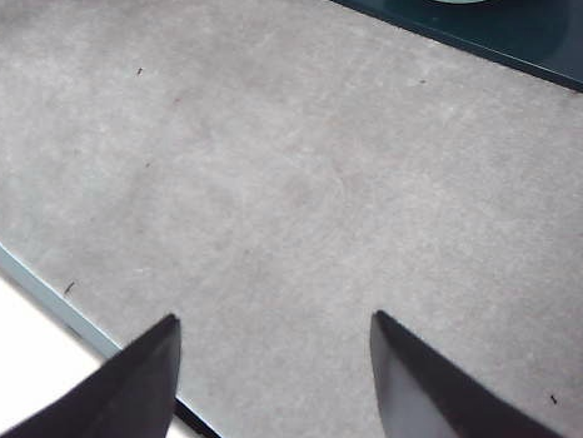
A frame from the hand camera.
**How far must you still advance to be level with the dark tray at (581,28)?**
About 217mm

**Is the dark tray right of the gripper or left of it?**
Right

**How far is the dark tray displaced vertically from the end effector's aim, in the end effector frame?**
Up: 46mm

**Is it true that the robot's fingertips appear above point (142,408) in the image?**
Yes

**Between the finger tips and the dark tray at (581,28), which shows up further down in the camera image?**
The finger tips

